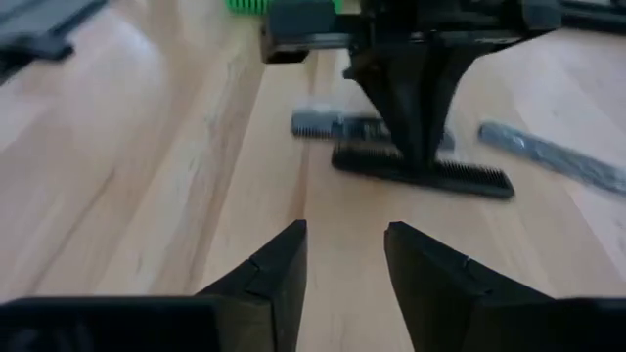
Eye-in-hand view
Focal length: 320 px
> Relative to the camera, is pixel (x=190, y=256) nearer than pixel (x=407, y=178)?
yes
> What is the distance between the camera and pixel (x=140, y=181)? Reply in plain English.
18.7 centimeters, roughly.
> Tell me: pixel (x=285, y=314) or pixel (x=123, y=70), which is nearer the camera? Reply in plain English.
Pixel (x=285, y=314), I think.
